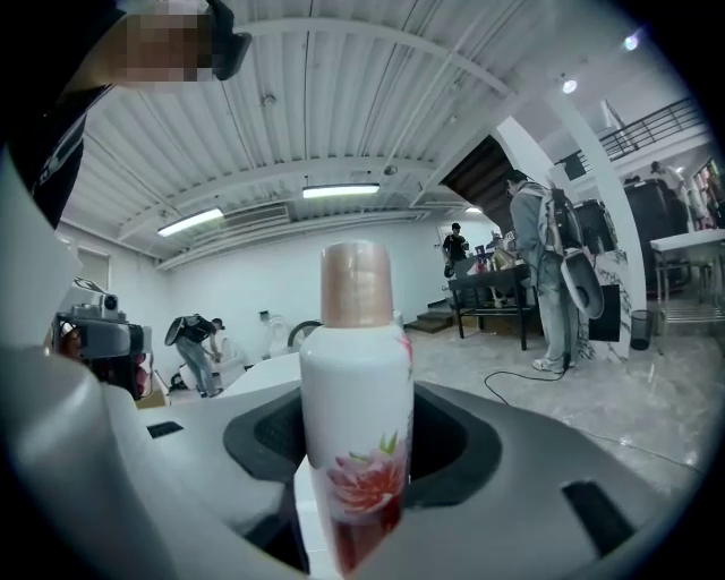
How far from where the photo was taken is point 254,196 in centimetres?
228.9

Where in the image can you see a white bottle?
(360, 397)

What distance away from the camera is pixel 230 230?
2.543 meters

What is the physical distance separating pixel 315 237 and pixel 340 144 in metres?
1.958

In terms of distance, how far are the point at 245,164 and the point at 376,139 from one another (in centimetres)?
176.1

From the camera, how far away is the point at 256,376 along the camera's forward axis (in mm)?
981

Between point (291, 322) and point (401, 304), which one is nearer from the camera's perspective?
point (291, 322)

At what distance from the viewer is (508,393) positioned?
867 mm

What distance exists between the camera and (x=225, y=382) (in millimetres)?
2130

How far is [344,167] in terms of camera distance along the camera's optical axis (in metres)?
2.060

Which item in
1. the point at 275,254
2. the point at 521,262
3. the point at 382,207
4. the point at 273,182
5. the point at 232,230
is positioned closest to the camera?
the point at 521,262

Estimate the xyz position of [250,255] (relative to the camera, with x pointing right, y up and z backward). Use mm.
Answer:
(-2316, 680, -3095)

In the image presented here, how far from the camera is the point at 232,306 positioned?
2934 millimetres

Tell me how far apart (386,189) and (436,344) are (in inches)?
111.98

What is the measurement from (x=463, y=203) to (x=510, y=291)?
3.043 metres

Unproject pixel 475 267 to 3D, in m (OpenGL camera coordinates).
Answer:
(1.607, 0.298, -2.195)

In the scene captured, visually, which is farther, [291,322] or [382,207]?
[382,207]

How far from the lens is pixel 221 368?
7.182 ft
